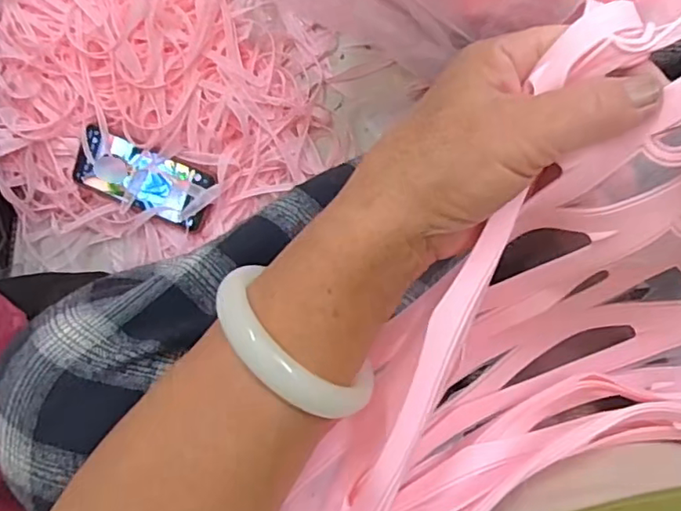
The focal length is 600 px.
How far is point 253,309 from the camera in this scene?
8.71 inches

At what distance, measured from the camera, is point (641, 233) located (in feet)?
0.74

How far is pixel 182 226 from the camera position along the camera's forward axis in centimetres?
71.3

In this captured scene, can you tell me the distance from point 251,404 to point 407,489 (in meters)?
0.11

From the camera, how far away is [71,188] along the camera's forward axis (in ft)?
2.37

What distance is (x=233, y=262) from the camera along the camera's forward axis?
0.32 metres

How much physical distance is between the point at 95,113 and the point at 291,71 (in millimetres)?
227

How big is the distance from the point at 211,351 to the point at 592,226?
0.503 ft

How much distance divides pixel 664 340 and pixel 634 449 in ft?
0.17

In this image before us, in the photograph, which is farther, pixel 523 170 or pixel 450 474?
pixel 450 474

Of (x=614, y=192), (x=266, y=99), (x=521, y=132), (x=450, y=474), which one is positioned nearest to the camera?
(x=521, y=132)

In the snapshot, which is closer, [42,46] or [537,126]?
[537,126]

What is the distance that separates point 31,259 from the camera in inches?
30.03

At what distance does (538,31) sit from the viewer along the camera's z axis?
218 mm

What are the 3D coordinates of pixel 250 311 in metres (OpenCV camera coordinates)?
(-0.033, 0.021, 0.222)

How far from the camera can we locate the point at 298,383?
215 mm

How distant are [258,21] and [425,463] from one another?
55.1 centimetres

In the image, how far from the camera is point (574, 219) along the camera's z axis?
23.1 cm

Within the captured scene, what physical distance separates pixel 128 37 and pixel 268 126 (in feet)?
0.60

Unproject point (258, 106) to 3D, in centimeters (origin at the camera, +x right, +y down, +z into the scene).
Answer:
(-9.0, -16.5, 66.5)

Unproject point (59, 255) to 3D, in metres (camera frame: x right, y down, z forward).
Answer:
(-0.348, 0.001, 0.754)

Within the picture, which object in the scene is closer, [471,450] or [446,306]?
[446,306]

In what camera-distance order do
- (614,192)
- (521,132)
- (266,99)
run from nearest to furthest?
(521,132), (614,192), (266,99)
